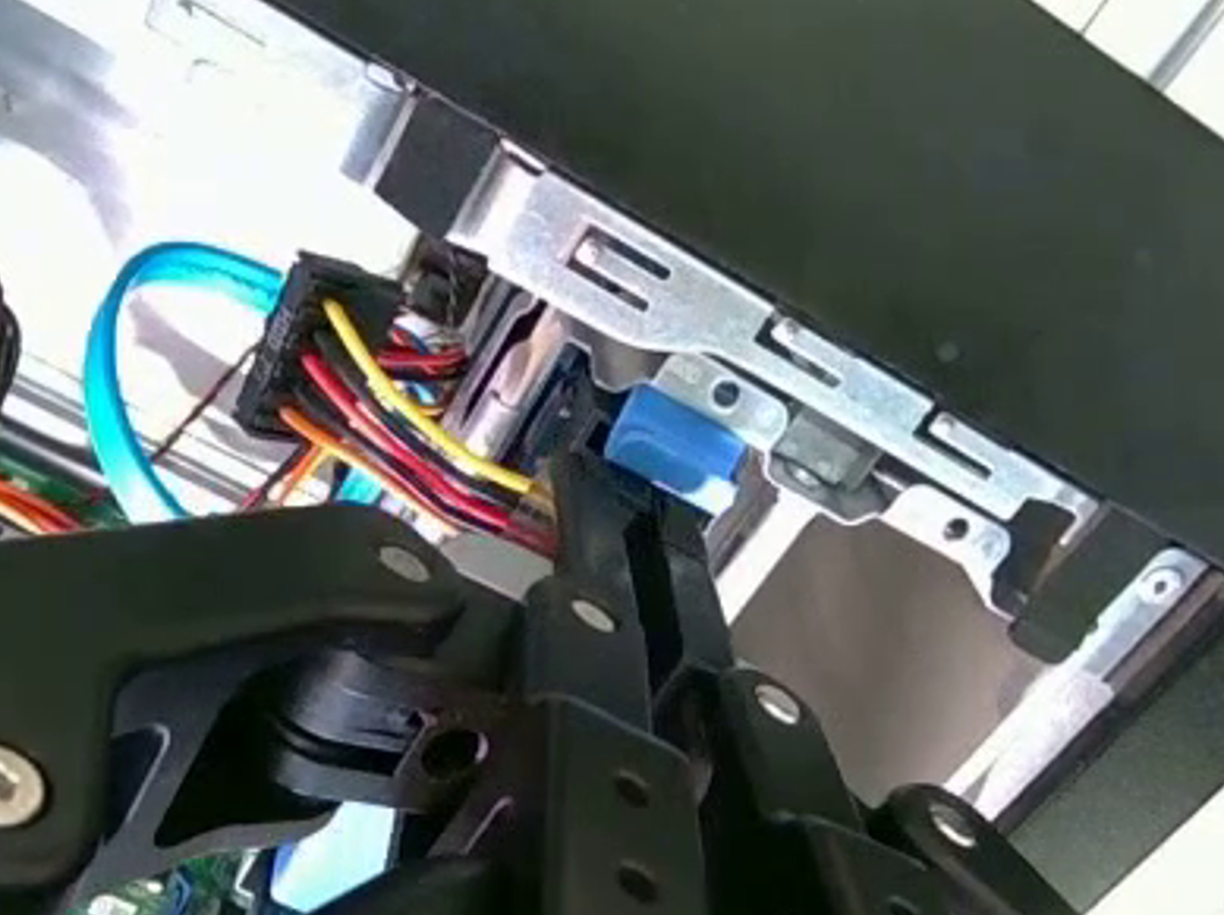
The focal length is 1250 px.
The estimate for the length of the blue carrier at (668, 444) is 1.7 centimetres.
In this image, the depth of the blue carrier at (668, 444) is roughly 15.2 centimetres.
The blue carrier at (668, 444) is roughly 1.0 centimetres across.
